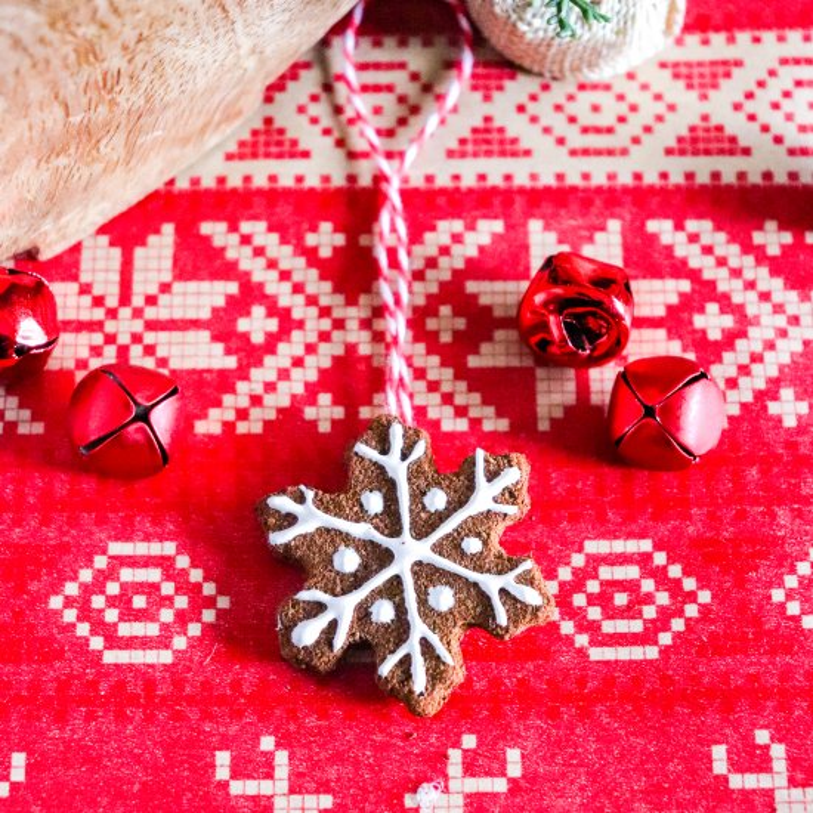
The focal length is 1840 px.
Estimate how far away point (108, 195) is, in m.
0.40
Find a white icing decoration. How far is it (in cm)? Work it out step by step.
Position in the image: (404, 556)
Endpoints: (297, 594), (516, 512)
Size in the image = √((516 - 297)² + (594 - 512)²) = 234 px
True size ≈ 4.8 cm
Distance from the camera = focal length × true size / size in the image = 1840 × 4.8 / 234 = 37.7 cm
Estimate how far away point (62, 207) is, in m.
0.39
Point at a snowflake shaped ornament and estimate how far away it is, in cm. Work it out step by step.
Position in the image: (407, 563)
Endpoints: (280, 623), (528, 504)
Size in the image = √((528 - 280)² + (623 - 504)²) = 275 px
True size ≈ 5.6 cm
Distance from the camera = focal length × true size / size in the image = 1840 × 5.6 / 275 = 37.5 cm
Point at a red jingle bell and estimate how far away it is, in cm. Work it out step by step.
Position in the image: (665, 413)
Endpoints: (608, 419), (725, 405)
Size in the image = √((725 - 608)² + (419 - 405)²) = 118 px
True size ≈ 2.5 cm
Distance from the camera = focal length × true size / size in the image = 1840 × 2.5 / 118 = 39.0 cm
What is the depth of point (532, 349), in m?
0.40
